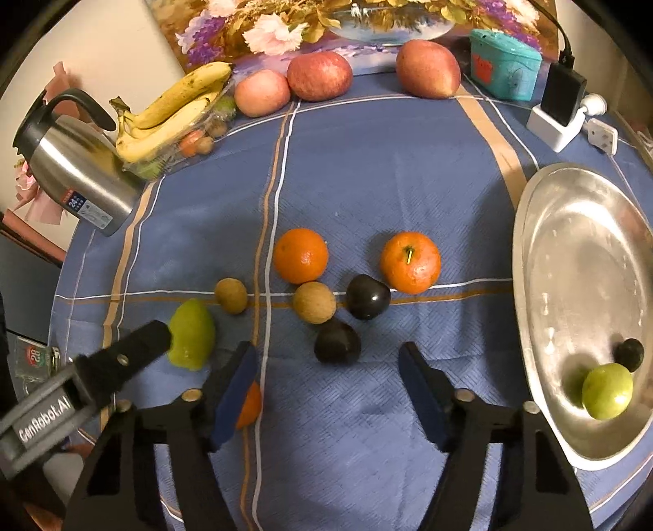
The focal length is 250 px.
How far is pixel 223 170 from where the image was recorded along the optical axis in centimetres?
24.2

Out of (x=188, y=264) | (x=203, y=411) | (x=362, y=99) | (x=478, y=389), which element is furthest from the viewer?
(x=362, y=99)

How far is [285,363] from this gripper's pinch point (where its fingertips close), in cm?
4.1

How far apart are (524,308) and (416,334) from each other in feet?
0.217

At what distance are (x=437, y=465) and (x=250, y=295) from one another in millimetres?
172

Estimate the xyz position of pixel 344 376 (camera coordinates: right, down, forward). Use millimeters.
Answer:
(12, 58, 143)

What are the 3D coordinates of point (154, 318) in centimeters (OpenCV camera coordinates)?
(-16.6, 3.7, 19.9)

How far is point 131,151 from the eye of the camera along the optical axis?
0.764 feet

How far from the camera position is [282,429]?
5.49 inches

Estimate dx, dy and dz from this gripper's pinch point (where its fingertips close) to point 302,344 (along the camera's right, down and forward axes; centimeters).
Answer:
(-1.6, 0.4, 2.7)

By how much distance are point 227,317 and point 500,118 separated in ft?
1.093

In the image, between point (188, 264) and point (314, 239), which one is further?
point (188, 264)

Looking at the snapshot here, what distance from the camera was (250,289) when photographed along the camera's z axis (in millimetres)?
180

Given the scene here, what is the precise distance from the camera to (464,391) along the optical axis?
0.072m

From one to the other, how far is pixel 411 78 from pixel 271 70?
172 millimetres

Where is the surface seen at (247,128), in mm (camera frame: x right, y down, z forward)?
(-97, -191, 263)

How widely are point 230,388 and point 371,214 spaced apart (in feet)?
0.476

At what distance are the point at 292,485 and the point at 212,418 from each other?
11.0cm

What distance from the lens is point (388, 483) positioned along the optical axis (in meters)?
0.111

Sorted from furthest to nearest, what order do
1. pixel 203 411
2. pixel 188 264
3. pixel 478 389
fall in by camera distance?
pixel 188 264
pixel 478 389
pixel 203 411

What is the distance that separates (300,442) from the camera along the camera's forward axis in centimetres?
13.4

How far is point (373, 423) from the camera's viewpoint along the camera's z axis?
0.128m

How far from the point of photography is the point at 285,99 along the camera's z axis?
25.3 cm

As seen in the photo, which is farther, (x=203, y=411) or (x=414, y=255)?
(x=414, y=255)

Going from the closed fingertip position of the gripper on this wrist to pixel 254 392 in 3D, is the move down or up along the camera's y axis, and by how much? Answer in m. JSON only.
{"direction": "down", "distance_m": 0.032}

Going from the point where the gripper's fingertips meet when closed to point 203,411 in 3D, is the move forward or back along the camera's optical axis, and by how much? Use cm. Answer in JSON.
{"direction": "back", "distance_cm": 6.2}

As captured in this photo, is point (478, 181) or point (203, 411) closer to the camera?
point (203, 411)
